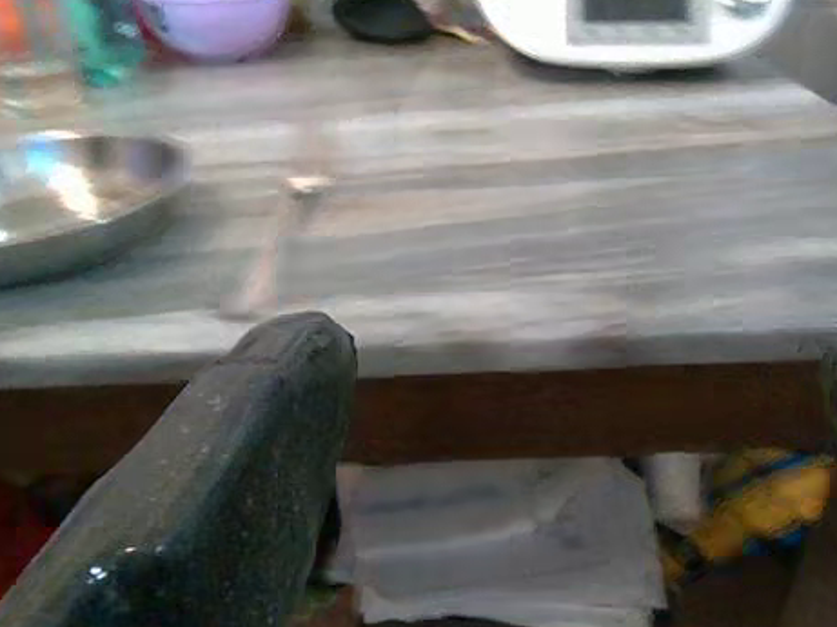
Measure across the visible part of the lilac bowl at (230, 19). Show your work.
Physical span ≈ 12.8 cm
Endpoints: (144, 19), (285, 19)
Span in pixels = 285 - 144 = 141 px
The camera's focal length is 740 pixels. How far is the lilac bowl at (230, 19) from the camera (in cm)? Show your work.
Depth = focal length · physical span / span in pixels = 740 · 12.8 / 141 = 67.2 cm
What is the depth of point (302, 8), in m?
0.828
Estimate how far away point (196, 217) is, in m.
0.386
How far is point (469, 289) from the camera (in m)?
0.318
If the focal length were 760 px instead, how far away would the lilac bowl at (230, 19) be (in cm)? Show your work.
Depth = focal length · physical span / span in pixels = 760 · 12.8 / 141 = 69.0 cm
